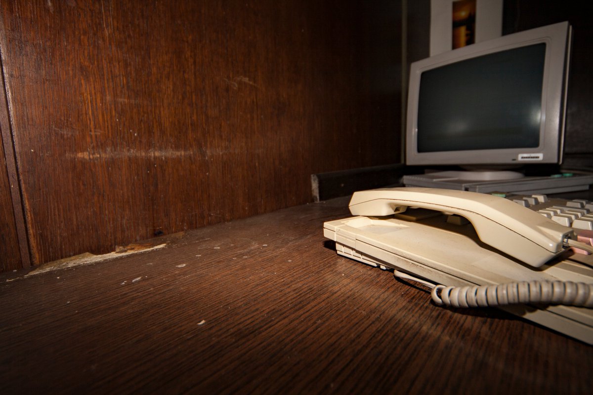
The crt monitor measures 13.7 in across.
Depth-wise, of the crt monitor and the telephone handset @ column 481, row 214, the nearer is the telephone handset.
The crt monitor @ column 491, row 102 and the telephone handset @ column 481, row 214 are 18.8 in apart.
